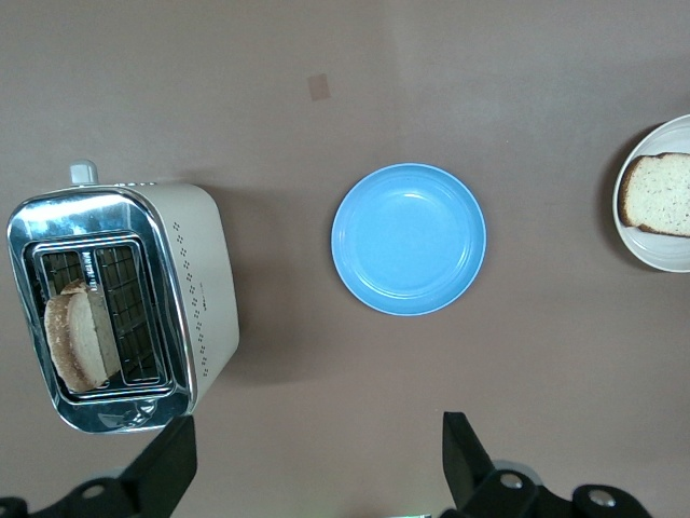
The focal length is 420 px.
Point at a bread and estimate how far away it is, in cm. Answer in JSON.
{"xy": [654, 182], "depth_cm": 52.1}
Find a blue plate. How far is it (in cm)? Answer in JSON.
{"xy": [408, 237], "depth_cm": 55.1}
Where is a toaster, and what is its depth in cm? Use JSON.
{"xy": [142, 243], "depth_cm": 38.4}
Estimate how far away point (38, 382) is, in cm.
61.6
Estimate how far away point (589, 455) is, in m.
0.619
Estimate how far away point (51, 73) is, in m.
0.529
